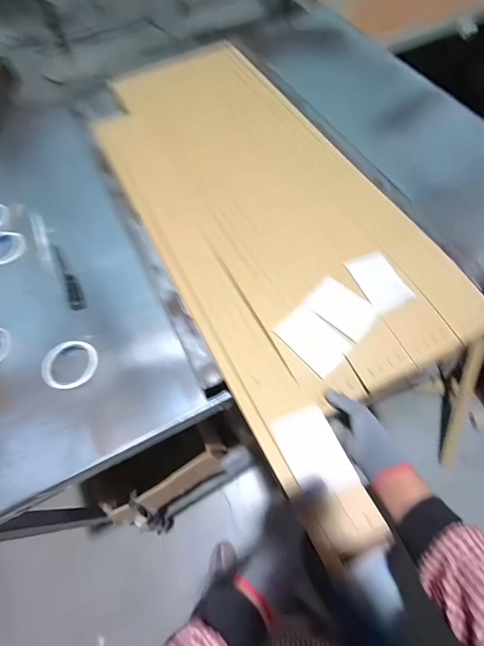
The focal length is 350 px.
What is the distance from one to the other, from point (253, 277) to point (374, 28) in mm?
1201

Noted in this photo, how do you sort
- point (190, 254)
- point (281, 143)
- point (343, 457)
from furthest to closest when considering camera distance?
point (281, 143) > point (190, 254) > point (343, 457)

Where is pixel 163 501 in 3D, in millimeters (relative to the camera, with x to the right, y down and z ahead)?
(-215, 492, 953)

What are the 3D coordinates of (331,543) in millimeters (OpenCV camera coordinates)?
(111, 272, 427)

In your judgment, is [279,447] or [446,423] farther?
[446,423]

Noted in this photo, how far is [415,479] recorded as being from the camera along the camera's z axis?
0.44m

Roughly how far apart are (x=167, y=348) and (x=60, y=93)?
73.9cm

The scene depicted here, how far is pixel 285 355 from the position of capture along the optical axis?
0.56m

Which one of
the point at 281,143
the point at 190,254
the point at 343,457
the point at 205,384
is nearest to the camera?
the point at 343,457

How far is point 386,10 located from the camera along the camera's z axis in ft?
3.82

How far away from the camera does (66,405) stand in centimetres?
61.2

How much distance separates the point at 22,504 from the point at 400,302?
0.71m

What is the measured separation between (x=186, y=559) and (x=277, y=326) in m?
1.45

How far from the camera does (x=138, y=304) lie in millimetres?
696

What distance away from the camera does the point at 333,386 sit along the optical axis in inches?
21.50

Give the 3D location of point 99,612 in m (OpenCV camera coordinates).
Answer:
(-0.539, 1.090, 1.307)

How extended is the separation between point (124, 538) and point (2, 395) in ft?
3.78

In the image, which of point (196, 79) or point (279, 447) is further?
point (196, 79)

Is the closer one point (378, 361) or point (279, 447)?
point (279, 447)

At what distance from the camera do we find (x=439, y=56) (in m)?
1.69

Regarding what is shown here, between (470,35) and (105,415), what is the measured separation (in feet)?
5.20

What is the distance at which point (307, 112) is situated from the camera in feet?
2.70

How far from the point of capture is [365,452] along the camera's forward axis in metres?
0.49
